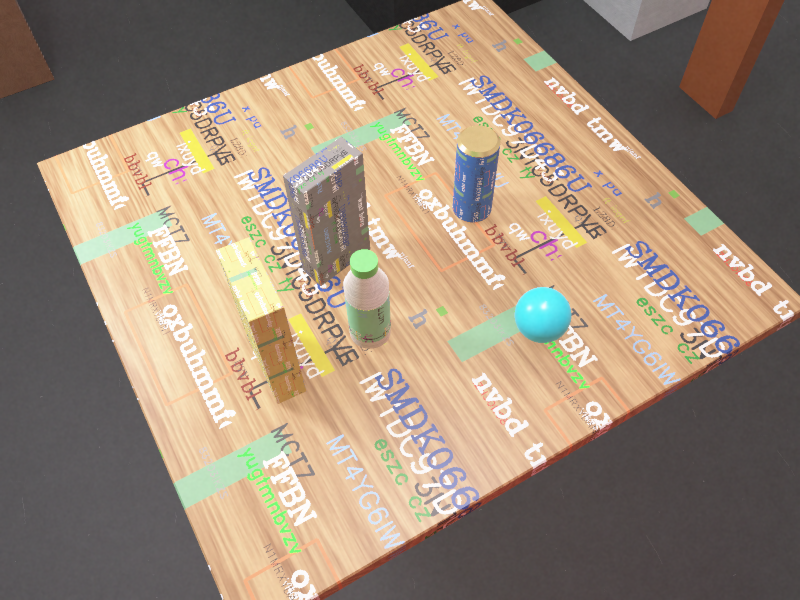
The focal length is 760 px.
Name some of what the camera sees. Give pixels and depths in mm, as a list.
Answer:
- bottle [367,301]: 835 mm
- box [329,209]: 875 mm

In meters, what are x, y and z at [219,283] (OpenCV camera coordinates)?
(-0.232, -0.021, 0.977)

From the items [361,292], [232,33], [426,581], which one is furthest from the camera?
[232,33]

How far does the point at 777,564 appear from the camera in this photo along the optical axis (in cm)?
146.1

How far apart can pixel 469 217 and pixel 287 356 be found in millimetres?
338

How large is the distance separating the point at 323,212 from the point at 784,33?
80.13 inches

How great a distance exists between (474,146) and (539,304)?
20.8 centimetres

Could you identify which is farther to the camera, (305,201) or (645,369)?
(645,369)

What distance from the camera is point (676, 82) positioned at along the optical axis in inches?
86.47

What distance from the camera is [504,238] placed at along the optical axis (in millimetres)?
1010

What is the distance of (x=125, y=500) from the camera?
5.081 feet

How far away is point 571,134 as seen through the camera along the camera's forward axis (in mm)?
1112

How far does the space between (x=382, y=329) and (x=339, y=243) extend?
12.5cm

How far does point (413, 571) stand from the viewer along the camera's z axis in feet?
4.804

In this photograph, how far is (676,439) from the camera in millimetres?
1603

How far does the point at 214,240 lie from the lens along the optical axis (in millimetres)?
1015

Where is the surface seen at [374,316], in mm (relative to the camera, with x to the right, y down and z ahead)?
(-29, 19, 862)

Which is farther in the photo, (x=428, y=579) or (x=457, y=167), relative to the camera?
(x=428, y=579)
